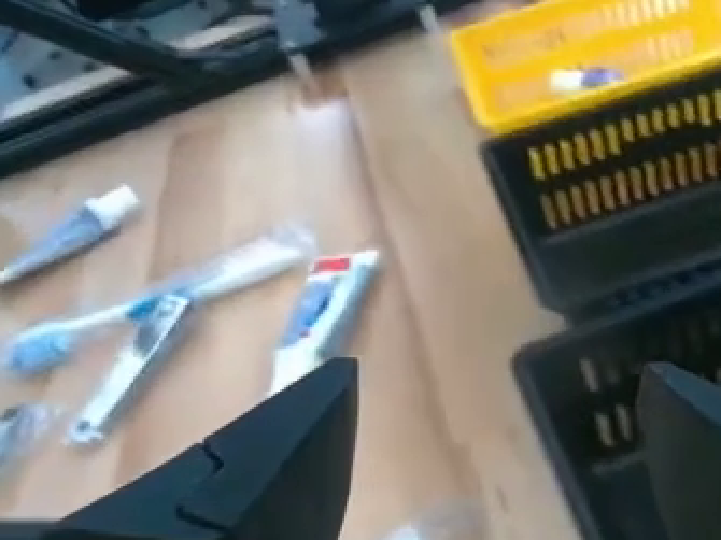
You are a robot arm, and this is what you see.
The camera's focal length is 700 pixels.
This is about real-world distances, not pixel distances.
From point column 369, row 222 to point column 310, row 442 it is 29.6 cm.
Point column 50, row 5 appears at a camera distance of 53.9 cm.
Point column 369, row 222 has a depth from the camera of 37.4 cm.
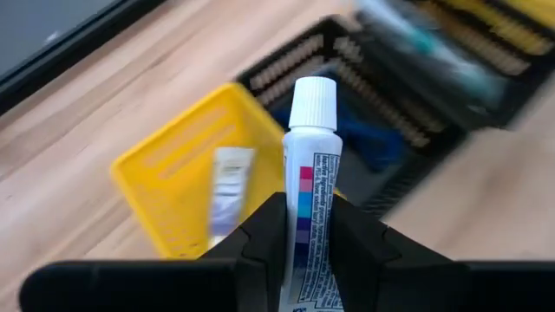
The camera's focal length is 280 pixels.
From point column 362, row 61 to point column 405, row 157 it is 9.5 cm.
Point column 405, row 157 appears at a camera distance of 25.2 cm.
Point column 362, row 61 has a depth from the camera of 25.4 cm.
